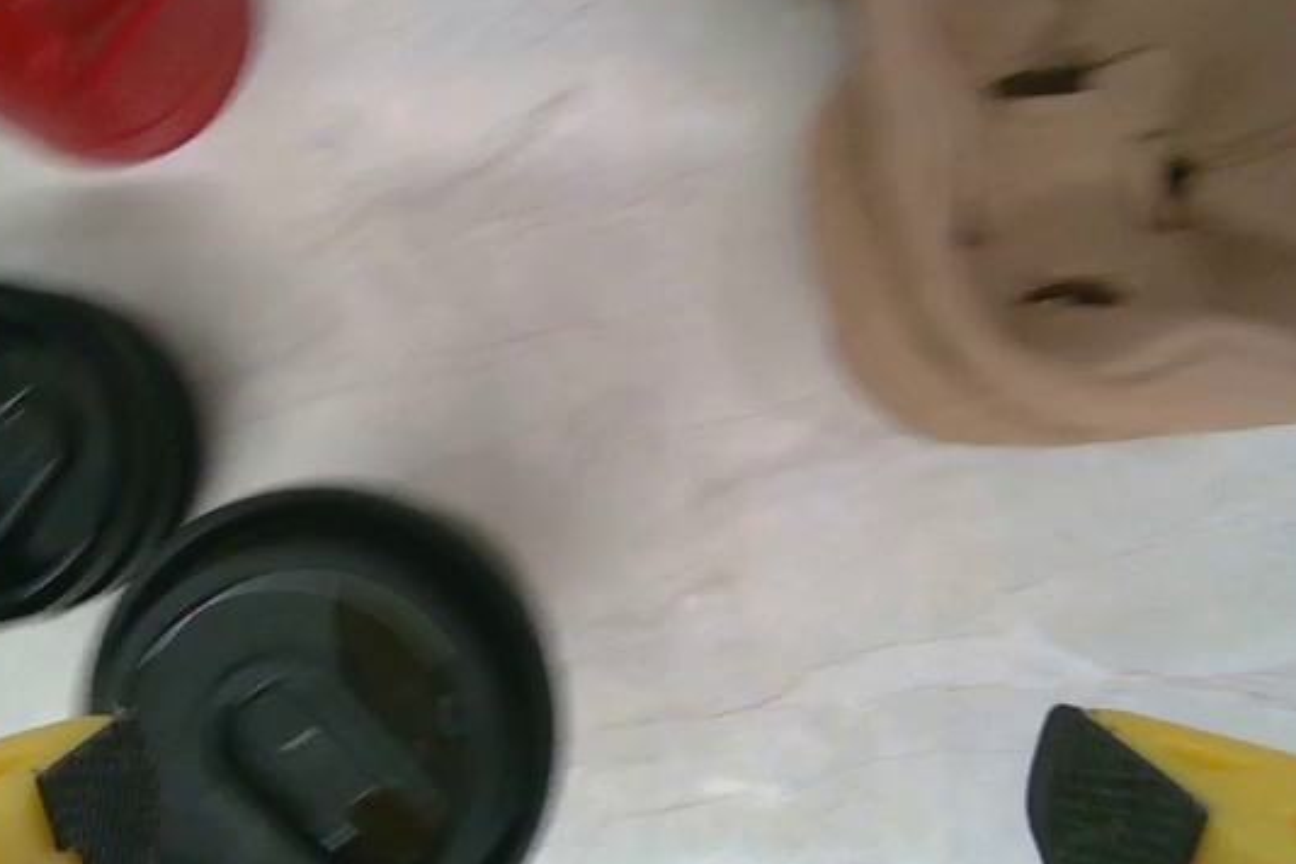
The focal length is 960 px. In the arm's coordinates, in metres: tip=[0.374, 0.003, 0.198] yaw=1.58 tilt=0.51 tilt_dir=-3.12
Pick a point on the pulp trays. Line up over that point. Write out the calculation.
Pulp trays: at (1073, 137)
Going straight down, the gripper lands at: (591, 556)
Error right in the picture ≈ 0.104 m
Error up in the picture ≈ 0.096 m
Picture right, in the arm's axes = (cos(yaw), sin(yaw)) = (cos(1.58), sin(1.58)) = (-0.009, 1.000)
Picture up, in the arm's axes = (-sin(yaw), cos(yaw)) = (-1.000, -0.009)
Move = error right · picture right + error up · picture up = 0.104 · (-0.009, 1.000) + 0.096 · (-1.000, -0.009) = (-0.097, 0.103) m
Target = tip + move = (0.374, 0.003) + (-0.097, 0.103) = (0.277, 0.106) m
Length of the move = √((-0.097)² + 0.103²) = 0.141 m
Lined up before the move (within 0.02 m)? 0.141 ≥ 0.02, so no
